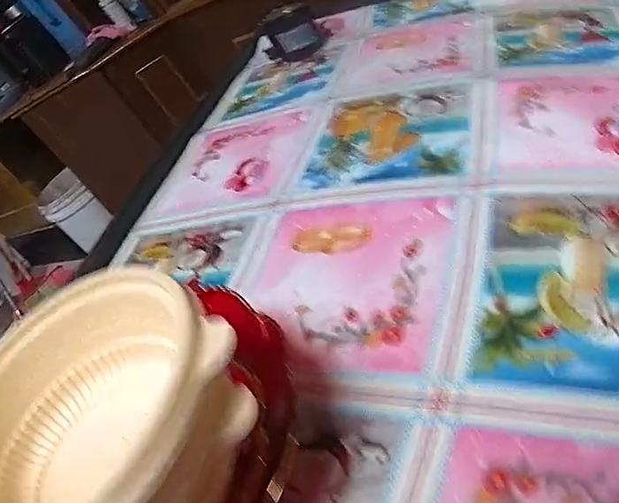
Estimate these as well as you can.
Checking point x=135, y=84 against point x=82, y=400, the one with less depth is point x=82, y=400.
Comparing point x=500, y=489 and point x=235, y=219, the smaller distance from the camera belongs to point x=500, y=489.
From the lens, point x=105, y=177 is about 177.4 cm away.
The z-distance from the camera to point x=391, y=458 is 22.0 cm.
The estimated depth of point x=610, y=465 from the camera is 18.1 cm.
